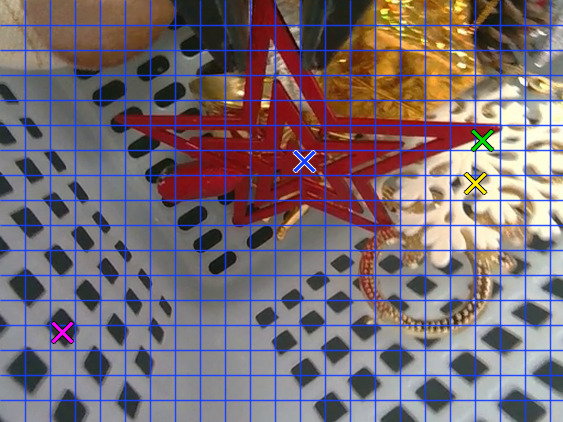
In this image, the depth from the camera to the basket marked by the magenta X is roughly 8.1 centimeters.
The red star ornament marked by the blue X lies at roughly 11.7 centimeters from the camera.
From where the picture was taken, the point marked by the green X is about 13.1 centimeters away.
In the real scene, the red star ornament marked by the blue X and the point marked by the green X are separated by 5.8 centimeters, point to point.
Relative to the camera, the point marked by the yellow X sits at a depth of 12.2 centimeters.
